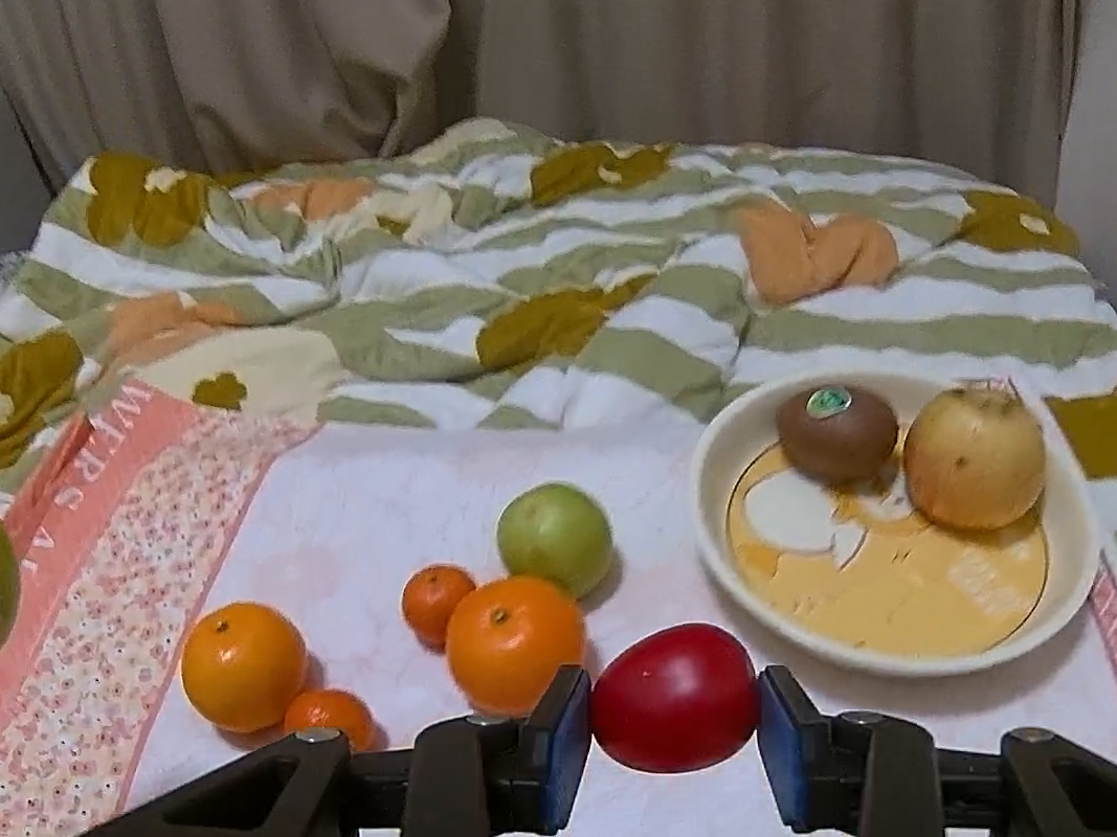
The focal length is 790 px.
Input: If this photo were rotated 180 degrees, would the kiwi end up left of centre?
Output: yes
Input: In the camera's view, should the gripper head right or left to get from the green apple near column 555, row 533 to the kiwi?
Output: right
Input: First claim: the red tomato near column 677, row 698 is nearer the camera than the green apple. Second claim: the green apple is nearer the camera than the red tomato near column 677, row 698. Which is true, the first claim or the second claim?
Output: the first claim
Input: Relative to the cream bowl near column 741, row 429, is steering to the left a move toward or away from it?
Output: away from
